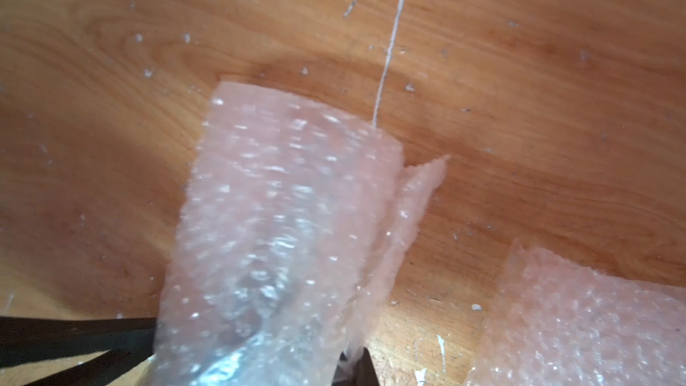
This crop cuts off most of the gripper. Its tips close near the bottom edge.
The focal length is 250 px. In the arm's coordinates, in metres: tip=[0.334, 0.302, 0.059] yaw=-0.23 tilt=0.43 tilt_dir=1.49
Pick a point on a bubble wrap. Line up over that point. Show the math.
Bubble wrap: at (599, 369)
Spot straight below the gripper: (362, 318)
Gap right in the image ≈ 0.120 m
Gap up in the image ≈ -0.021 m
Image right, in the arm's axes = (cos(yaw), sin(yaw)) = (cos(-0.23), sin(-0.23)) = (0.974, -0.228)
Image up, in the arm's axes = (-sin(yaw), cos(yaw)) = (0.228, 0.974)
Move = gap right × image right + gap up × image up = 0.120 × (0.974, -0.228) + (-0.021) × (0.228, 0.974) = (0.112, -0.048) m
Target = tip + move = (0.334, 0.302) + (0.112, -0.048) = (0.446, 0.254) m
Length of the move = √(0.112² + (-0.048)²) = 0.122 m
Already lined up (within 0.02 m)? 0.122 ≥ 0.02, so no
